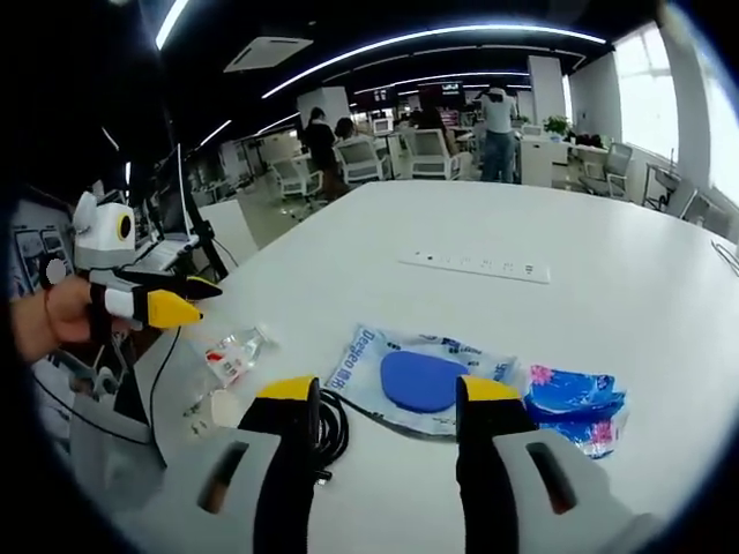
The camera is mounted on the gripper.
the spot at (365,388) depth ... 0.27 m
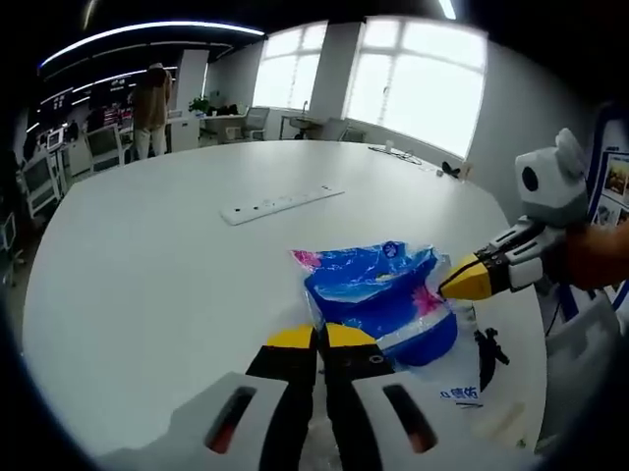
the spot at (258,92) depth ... 3.47 m
